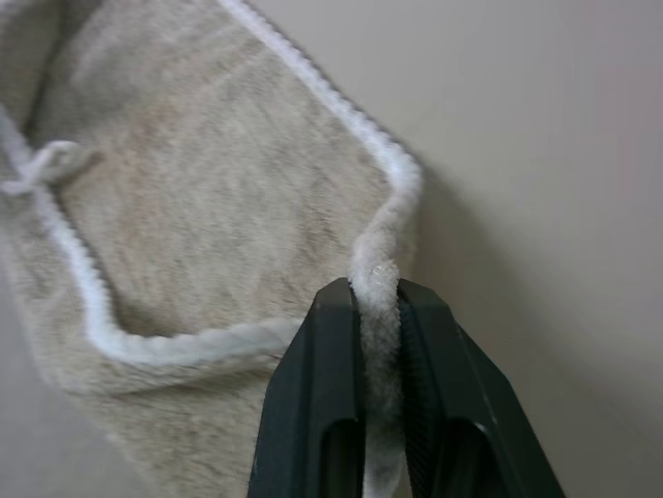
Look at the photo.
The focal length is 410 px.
What's the distance from my viewpoint to the point at (247, 194), in mm? Tell me briefly. Around 176 millimetres.
At what distance from the camera does the point at (328, 320) appear, in mm? Tell me briefly. Depth: 72 millimetres.
how far past the point at (429, 477) is the point at (241, 175), depth-wise
Measure in mm. Tell me briefly. Approximately 119 millimetres.
Is it more than 50 millimetres from the camera to the point at (375, 337)? yes
Where along the depth axis is the point at (275, 42), counting from the camera, in mm? Tell me briefly. Roughly 215 millimetres from the viewpoint.
How far back from the lens is the point at (490, 220), in mm? Tell me briefly. Maybe 144 millimetres.
